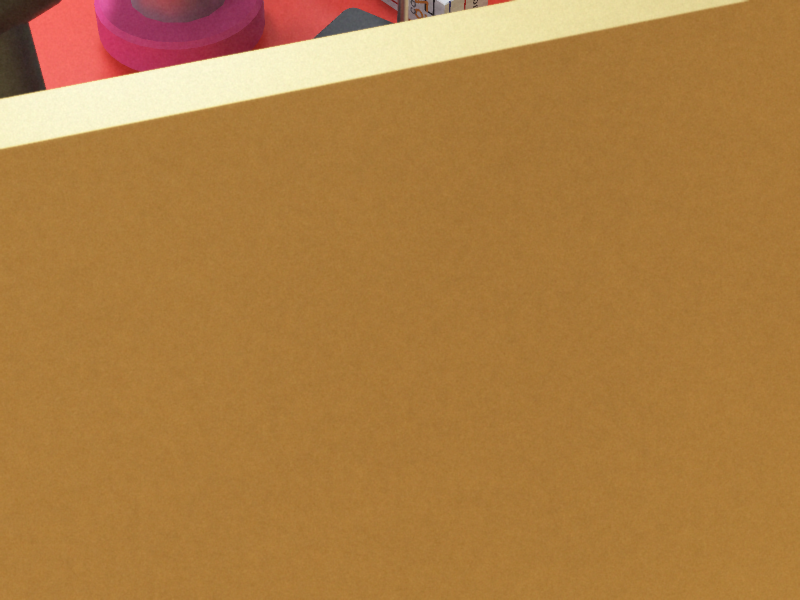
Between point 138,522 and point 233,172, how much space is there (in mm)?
159

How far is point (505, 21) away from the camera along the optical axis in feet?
1.545

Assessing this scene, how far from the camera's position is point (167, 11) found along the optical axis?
50.54 inches

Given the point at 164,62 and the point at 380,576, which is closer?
the point at 380,576

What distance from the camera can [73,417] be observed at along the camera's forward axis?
51.6 centimetres

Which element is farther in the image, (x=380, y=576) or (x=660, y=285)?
(x=380, y=576)

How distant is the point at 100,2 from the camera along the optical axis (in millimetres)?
1308

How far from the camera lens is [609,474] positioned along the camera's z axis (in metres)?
0.639

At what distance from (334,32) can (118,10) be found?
0.568 feet

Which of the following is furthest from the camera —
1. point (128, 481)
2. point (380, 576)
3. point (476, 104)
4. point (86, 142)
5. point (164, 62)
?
point (164, 62)

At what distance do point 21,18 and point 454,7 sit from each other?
0.688m

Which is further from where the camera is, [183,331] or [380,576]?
[380,576]

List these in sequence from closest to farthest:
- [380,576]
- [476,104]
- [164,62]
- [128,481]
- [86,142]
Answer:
[86,142], [476,104], [128,481], [380,576], [164,62]

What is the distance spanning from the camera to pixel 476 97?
0.472 m

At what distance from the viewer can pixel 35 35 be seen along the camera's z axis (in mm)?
1334

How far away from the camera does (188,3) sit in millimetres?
1280

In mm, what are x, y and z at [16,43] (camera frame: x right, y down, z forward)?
(-159, -106, 677)

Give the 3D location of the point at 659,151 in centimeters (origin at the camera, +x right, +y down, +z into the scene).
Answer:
(8.2, -4.7, 51.4)

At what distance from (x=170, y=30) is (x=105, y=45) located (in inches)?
2.48

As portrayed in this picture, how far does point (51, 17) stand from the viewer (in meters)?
1.351

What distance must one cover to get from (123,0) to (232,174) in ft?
2.914

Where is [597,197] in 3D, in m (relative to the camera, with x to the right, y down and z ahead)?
(0.063, -0.033, 0.520)

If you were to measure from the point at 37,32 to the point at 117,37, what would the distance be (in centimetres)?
9.1
